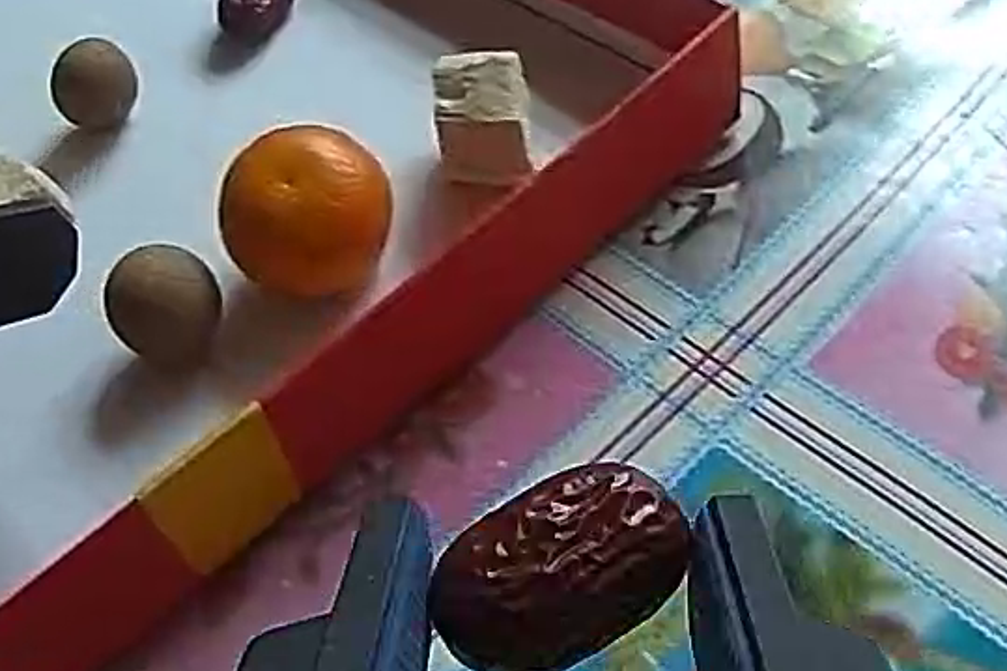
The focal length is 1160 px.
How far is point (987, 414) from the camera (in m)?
0.192
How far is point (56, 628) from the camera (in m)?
0.167
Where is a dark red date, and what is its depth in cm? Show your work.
Location: (559, 565)
Opposite edges: (512, 496), (607, 648)
Size in pixels = sqrt((607 - 512)^2 + (648 - 496)^2) = 179 px
Real size: about 1.9 cm
Depth = focal length * real size / size in pixels = 1160 * 1.9 / 179 = 12.3 cm
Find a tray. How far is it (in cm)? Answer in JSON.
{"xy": [454, 301], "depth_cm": 20.2}
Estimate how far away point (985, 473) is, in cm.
18.4
